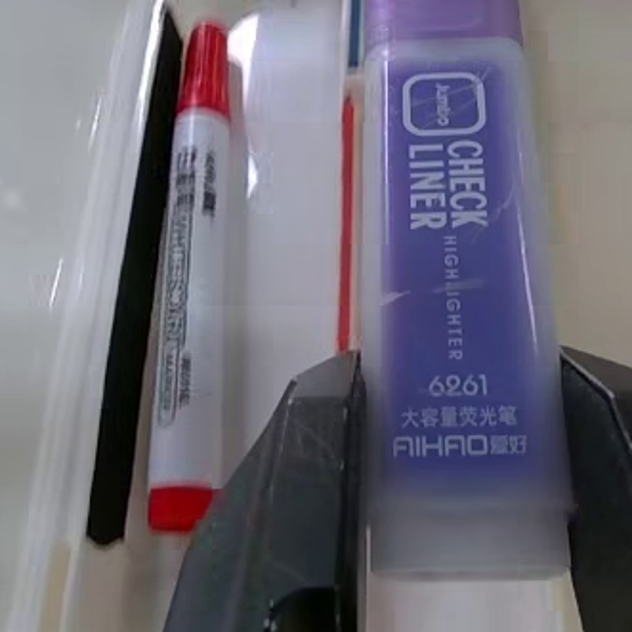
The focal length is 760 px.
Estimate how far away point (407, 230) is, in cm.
10.0
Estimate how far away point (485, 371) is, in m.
0.091
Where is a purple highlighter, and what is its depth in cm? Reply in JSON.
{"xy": [453, 260], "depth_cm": 9.8}
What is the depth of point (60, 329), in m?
0.159
